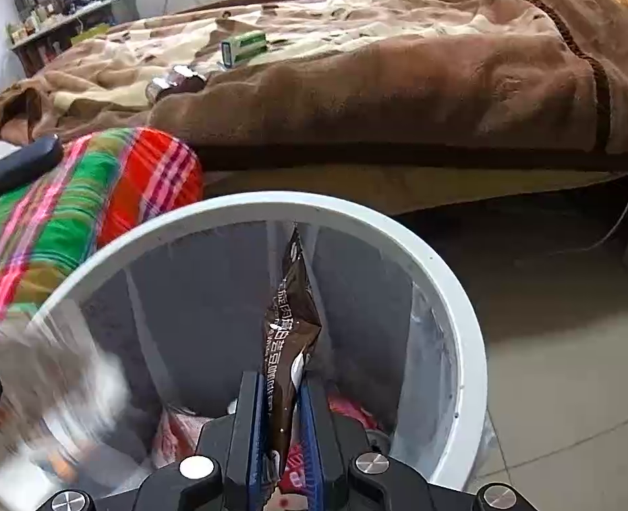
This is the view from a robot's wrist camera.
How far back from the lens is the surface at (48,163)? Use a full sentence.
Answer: The camera sees the surface at (48,163) at a depth of 0.372 m.
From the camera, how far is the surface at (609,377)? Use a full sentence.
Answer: From the lens, the surface at (609,377) is about 0.606 m away.
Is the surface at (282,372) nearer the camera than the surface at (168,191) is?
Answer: Yes.
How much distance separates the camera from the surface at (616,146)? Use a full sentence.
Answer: The depth of the surface at (616,146) is 0.563 m.
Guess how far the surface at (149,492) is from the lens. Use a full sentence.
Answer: The range from the camera to the surface at (149,492) is 0.063 m.
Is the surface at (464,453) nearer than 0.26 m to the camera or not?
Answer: Yes.
